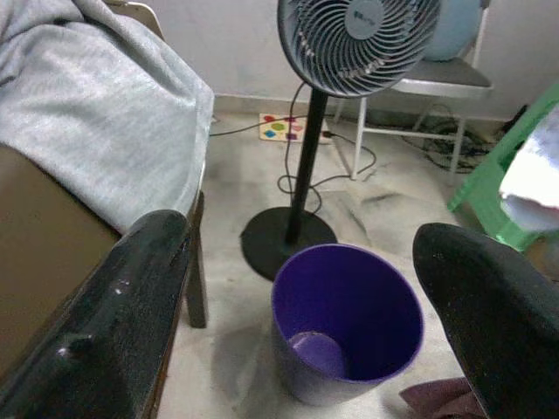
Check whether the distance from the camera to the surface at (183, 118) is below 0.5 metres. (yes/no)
Yes.
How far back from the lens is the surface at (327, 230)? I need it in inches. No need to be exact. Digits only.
44
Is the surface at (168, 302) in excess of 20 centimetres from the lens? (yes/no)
No.
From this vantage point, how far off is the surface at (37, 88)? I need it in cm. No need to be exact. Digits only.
19
